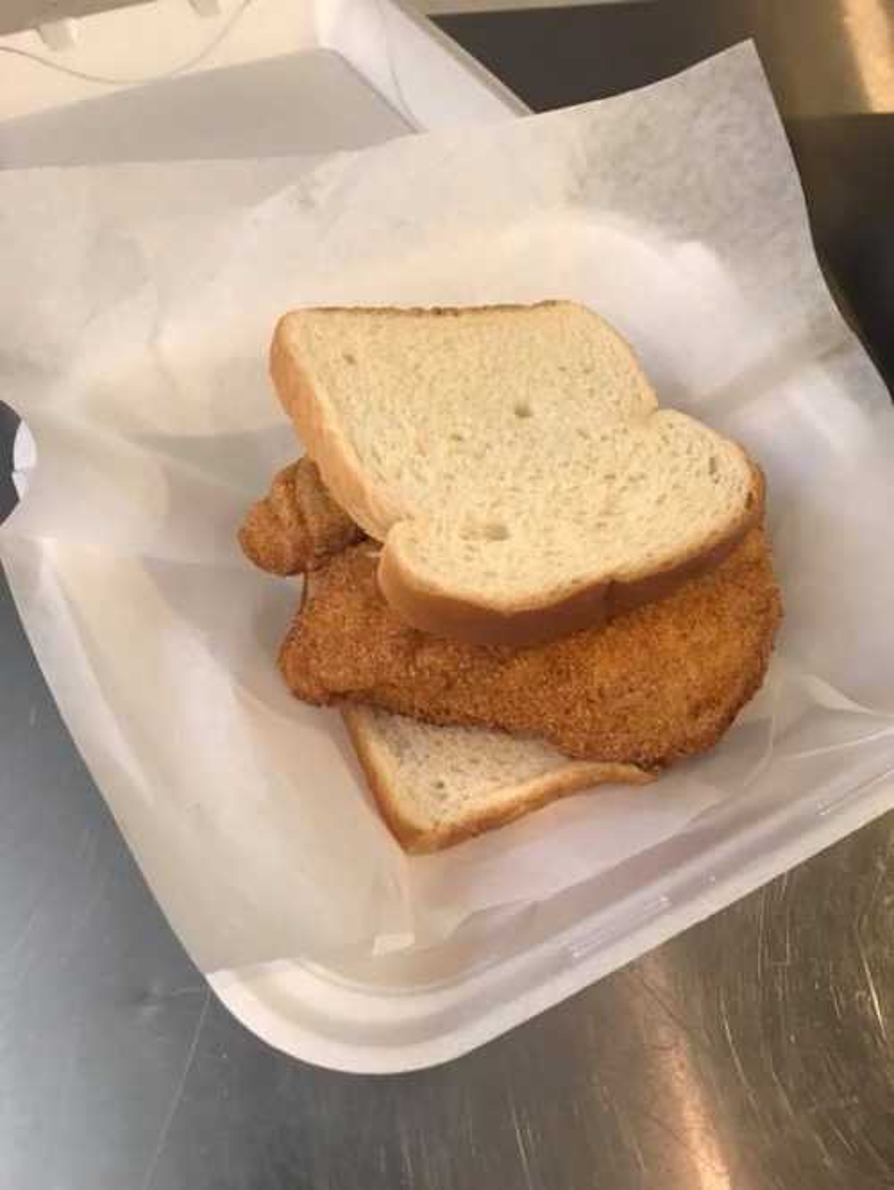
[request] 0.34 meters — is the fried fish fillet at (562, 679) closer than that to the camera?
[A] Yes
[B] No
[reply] B
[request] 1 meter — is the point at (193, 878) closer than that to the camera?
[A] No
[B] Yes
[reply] B
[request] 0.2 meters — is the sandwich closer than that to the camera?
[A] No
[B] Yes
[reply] A
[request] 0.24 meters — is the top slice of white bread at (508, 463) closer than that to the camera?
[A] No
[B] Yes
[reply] A
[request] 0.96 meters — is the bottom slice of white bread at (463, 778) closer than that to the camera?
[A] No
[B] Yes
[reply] B
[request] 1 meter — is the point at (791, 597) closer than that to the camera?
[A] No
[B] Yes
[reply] B
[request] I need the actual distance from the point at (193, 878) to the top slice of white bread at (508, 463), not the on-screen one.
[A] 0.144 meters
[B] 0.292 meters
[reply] A
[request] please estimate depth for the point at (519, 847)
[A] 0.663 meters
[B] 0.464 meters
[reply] B
